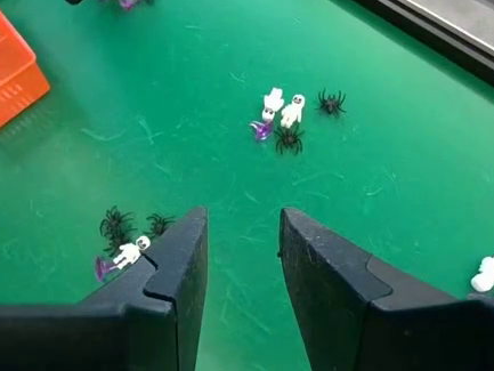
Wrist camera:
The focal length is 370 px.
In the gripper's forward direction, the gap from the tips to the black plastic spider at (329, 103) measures 27.1 centimeters.
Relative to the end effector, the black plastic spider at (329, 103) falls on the right.
